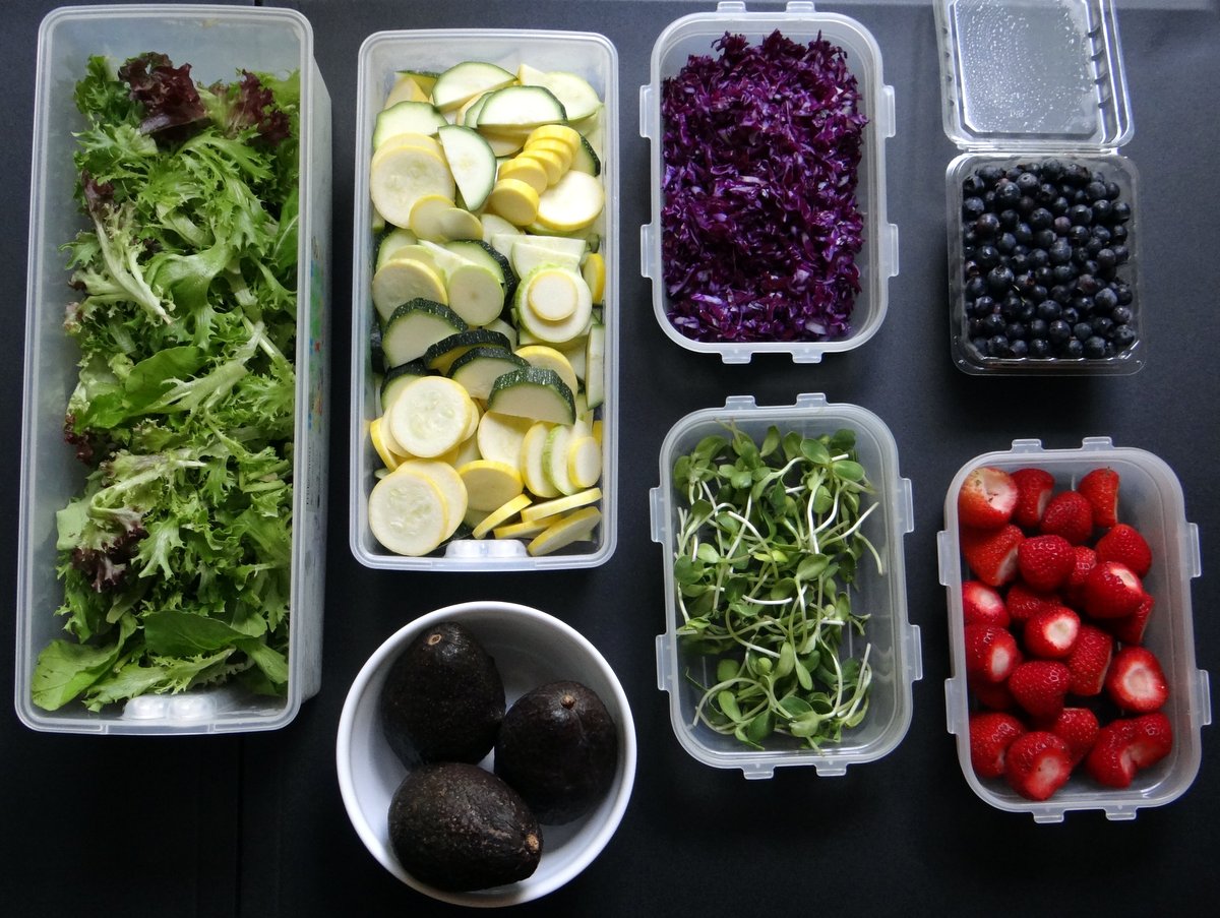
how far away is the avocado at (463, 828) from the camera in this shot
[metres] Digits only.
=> 0.699
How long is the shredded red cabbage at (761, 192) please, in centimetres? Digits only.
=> 19.7
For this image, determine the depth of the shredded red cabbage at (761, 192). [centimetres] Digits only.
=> 82.9
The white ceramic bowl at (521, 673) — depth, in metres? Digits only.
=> 0.815
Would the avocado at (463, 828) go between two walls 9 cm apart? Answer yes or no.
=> yes
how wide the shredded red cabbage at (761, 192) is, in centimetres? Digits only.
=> 12.2
